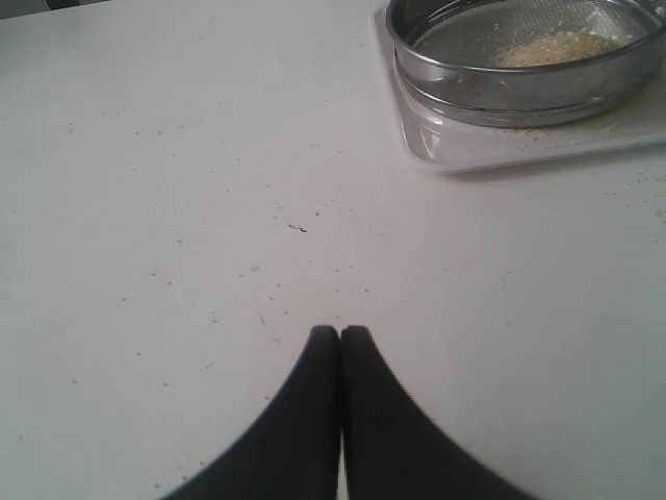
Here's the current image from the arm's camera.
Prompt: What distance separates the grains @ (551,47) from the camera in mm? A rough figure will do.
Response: 406

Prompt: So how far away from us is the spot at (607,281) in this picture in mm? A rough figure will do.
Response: 264

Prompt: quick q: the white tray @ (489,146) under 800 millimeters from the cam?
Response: Yes.

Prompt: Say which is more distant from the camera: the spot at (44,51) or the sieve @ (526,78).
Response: spot at (44,51)

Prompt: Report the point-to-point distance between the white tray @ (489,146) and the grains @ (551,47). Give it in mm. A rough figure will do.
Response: 123

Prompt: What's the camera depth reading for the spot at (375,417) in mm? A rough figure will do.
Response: 79

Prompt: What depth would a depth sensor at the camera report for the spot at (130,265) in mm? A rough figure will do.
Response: 322

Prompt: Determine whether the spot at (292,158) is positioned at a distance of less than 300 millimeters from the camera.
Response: No.

